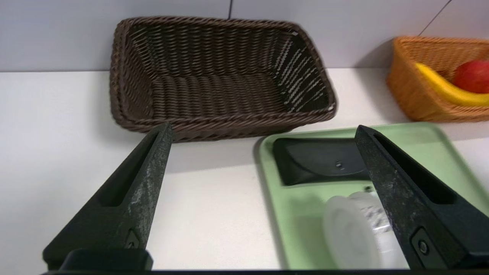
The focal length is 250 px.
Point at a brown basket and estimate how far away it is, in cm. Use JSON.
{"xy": [219, 76], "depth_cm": 45.6}
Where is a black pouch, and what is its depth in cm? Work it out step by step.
Location: (313, 159)
Edge pixels: (319, 138), (322, 181)
Size in pixels = sqrt((322 - 319)**2 + (181 - 138)**2) = 43 px
Real size ~ 6.5 cm
Depth = focal length * real size / size in pixels = 250 * 6.5 / 43 = 37.8 cm
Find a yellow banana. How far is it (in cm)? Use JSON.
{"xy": [457, 96], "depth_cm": 48.7}
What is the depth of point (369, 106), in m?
0.50
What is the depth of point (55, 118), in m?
0.37
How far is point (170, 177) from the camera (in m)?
0.35
